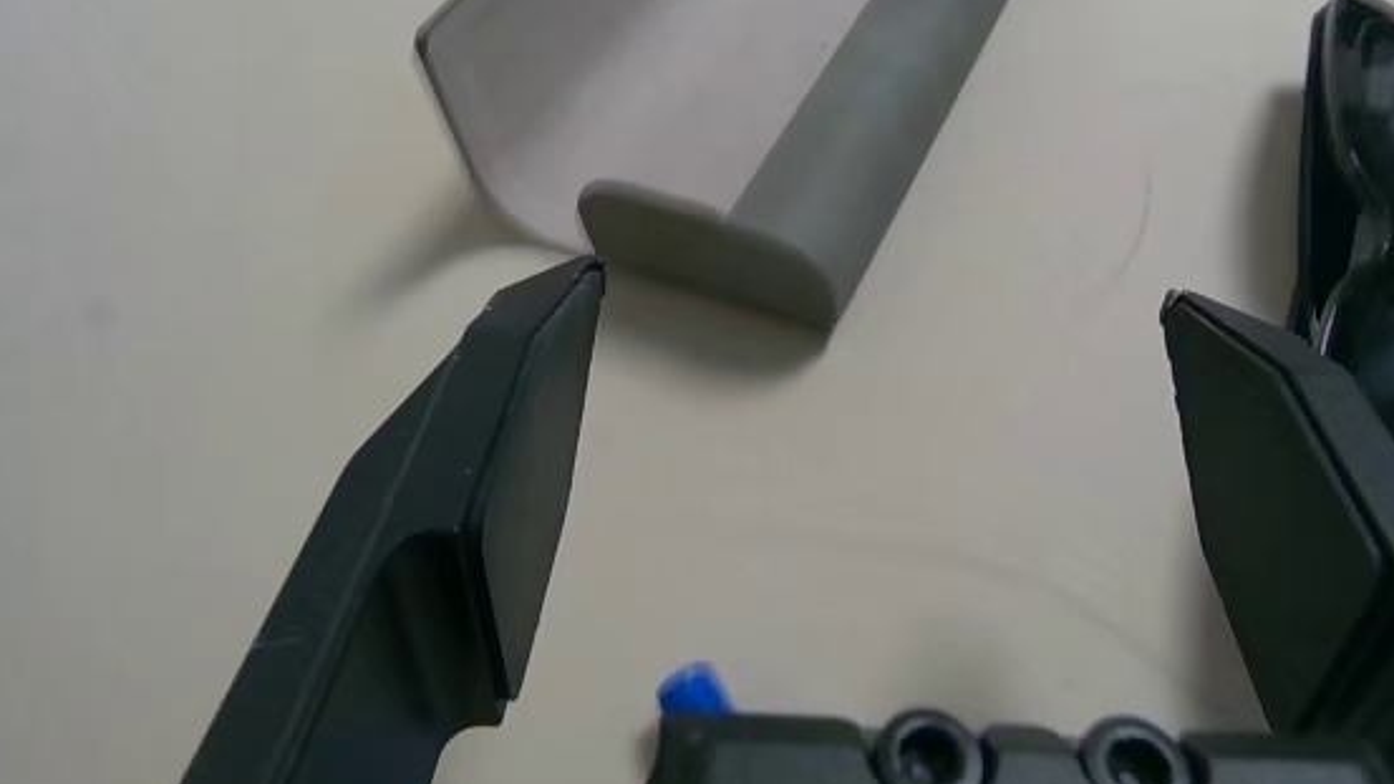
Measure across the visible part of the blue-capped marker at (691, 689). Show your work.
Actual span ≈ 1.0 cm
Edges: (659, 689), (724, 689)
Span in the image = 724 - 659 = 65 px
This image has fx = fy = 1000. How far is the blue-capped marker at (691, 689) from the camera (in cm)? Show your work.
Distance = focal length · actual span / span in the image = 1000 · 1.0 / 65 = 15.4 cm
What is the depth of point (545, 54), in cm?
22.4
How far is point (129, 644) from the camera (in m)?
0.179
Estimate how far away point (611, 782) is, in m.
0.154
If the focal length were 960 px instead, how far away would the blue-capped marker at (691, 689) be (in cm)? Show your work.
Distance = focal length · actual span / span in the image = 960 · 1.0 / 65 = 14.8 cm
